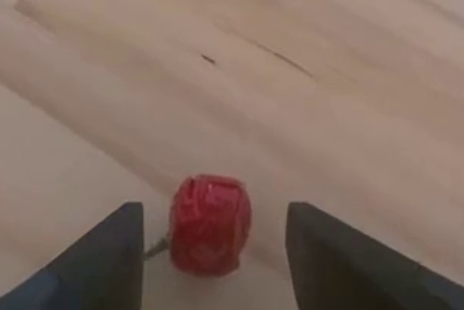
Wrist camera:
Estimate the small red berry's real width, not how big it looks in the image. A rough figure will do. Reply in plain English. A grasp on the small red berry requires a jaw opening of about 2 cm.
Work out how far the small red berry is from the camera's viewpoint. A rough figure will do. Reply in plain English. Looking through the camera, the small red berry is about 12 cm away.
